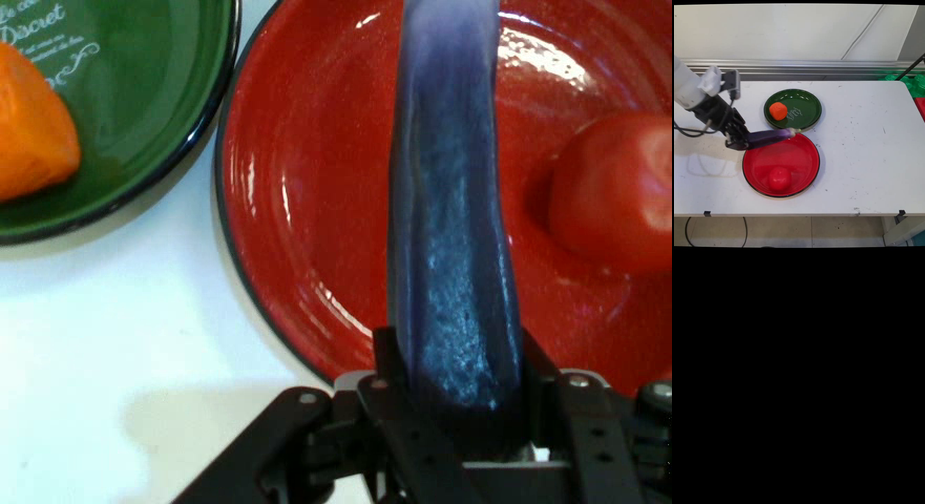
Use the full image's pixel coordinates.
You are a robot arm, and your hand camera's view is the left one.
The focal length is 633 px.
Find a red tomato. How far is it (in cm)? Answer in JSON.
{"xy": [620, 199], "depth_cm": 25.5}
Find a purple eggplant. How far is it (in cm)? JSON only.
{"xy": [451, 231], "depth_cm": 15.9}
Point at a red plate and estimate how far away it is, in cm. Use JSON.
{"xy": [306, 209], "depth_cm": 30.7}
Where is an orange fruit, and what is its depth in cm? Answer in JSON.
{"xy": [33, 126], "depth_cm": 26.9}
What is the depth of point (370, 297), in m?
0.303
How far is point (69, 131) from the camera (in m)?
0.298
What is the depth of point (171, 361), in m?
0.301
